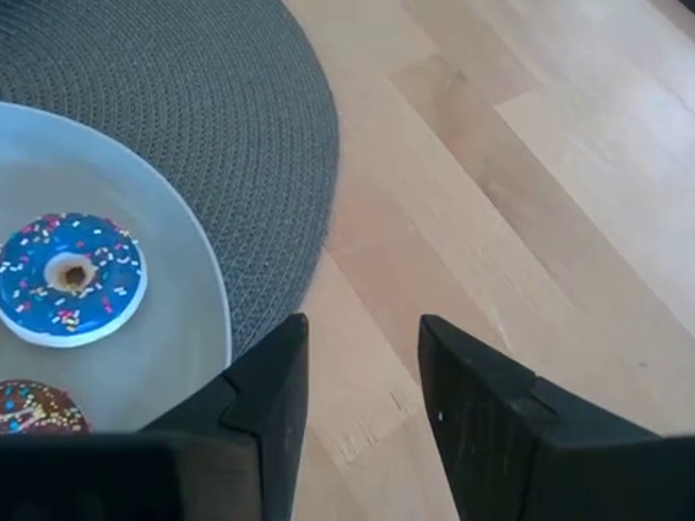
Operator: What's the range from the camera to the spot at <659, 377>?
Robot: 24cm
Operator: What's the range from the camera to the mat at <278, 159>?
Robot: 23cm
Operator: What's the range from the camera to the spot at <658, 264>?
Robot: 27cm
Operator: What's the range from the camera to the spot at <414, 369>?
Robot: 20cm
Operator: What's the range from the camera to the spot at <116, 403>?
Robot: 16cm
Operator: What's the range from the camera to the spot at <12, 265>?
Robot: 15cm
